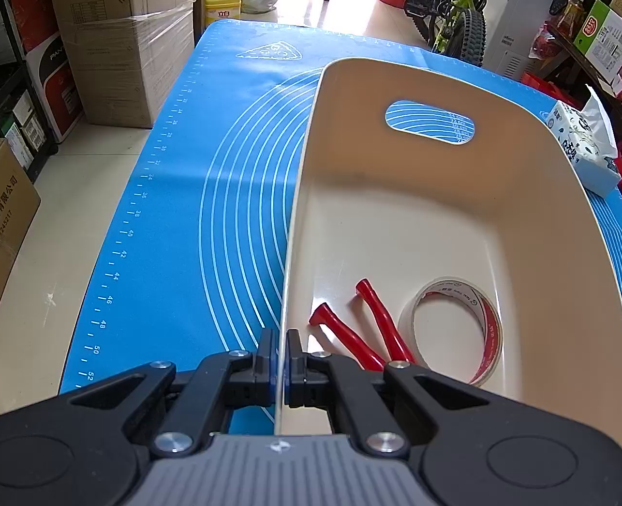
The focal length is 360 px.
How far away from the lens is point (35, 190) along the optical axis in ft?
2.359

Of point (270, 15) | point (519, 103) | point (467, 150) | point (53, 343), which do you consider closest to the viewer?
point (467, 150)

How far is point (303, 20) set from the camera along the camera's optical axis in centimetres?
146.6

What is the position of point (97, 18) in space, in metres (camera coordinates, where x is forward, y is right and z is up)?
(0.621, -0.502, 0.571)

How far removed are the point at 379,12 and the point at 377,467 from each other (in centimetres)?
216.0

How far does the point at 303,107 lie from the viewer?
1.217 feet

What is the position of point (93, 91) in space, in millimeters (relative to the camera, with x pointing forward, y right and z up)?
(822, -613, 467)

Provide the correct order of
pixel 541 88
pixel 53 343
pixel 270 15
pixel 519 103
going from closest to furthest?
pixel 519 103
pixel 53 343
pixel 541 88
pixel 270 15

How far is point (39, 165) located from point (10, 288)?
384 millimetres

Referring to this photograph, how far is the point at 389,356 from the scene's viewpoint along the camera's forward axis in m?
0.238

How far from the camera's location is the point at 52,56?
67.9cm

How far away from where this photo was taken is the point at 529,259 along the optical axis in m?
0.261

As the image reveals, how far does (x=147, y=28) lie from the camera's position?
0.704 metres

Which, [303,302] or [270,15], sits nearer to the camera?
[303,302]

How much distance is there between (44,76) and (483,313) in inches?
42.58

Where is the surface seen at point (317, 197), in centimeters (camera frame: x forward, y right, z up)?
(30.0, 0.6, 4.6)

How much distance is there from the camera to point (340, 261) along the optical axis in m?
0.275

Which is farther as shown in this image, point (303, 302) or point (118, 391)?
point (303, 302)

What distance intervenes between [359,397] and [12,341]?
0.839 m

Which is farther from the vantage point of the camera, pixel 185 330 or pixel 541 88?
pixel 541 88

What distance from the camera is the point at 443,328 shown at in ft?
0.850

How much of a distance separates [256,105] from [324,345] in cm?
26.3

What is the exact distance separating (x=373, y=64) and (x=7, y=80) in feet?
2.909
